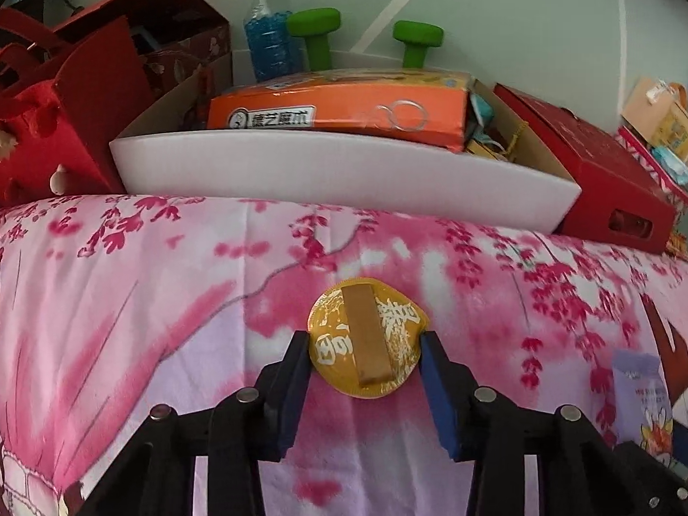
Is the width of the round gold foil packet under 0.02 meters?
no

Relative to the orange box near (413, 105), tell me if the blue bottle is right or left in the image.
left

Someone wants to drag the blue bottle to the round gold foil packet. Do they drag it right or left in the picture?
right

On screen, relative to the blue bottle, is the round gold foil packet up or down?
down

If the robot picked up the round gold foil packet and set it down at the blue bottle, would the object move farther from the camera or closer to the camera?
farther

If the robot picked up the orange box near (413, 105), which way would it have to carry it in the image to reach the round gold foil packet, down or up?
down

